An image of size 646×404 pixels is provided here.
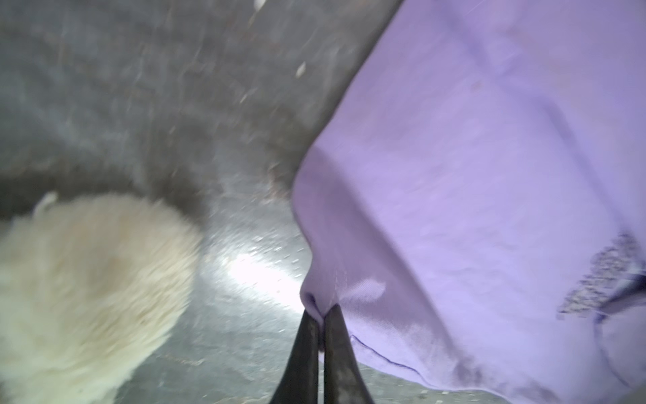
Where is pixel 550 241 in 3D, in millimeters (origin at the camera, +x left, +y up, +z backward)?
(-196, -40, -195)

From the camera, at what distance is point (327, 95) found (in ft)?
0.403

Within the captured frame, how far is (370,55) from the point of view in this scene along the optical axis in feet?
0.401

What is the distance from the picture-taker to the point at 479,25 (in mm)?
129

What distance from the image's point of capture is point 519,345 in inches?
8.96

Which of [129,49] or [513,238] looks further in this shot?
[513,238]

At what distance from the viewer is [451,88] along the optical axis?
0.137 metres

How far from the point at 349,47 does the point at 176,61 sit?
0.275ft

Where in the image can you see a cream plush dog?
[80,279]

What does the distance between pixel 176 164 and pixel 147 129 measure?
19 millimetres

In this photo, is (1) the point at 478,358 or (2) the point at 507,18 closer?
(2) the point at 507,18

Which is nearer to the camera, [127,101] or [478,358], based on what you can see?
[127,101]

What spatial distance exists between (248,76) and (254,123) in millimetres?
21

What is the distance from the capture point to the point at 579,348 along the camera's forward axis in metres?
0.253

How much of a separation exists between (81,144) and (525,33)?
9.62 inches

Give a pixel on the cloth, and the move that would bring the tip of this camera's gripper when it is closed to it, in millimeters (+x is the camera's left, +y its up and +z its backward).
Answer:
[490,175], offset (-120, 62, -67)

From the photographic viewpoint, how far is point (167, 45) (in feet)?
0.331

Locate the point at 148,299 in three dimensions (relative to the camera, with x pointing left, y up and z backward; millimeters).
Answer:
(66, -38, -86)

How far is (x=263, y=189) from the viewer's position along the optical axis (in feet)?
0.421
